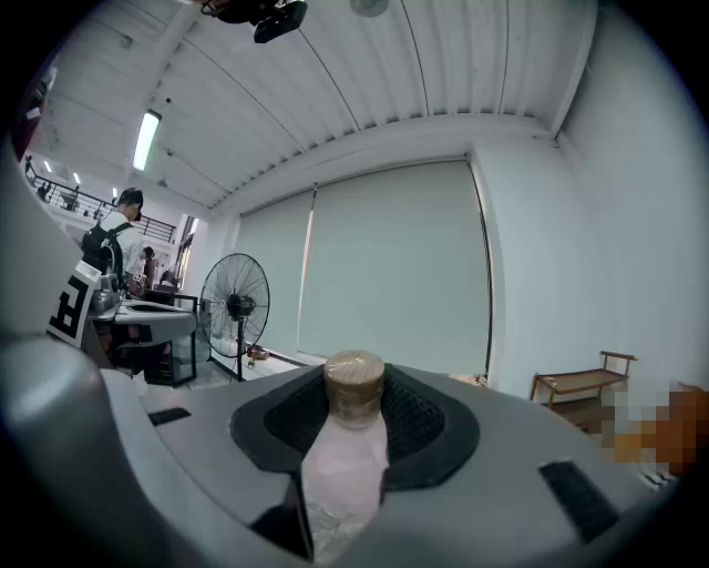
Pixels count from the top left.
### Can you tell how far point <260, 208> is from the camera?
(A) 1.55 m (B) 0.98 m (C) 3.92 m (D) 2.47 m
D

### How far off is point <296, 200> from whoever took this picture?
(A) 3.61 m (B) 2.10 m
B

### What's the camera's distance to point <331, 300>?
(A) 1.59 m (B) 3.22 m
A

### depth check: point <435, 320> vs point <347, 283>, which is farther
(A) point <347, 283> (B) point <435, 320>
A

### How far off is point <331, 300> from point <347, 283>?
(A) 0.22 m (B) 0.11 m
A

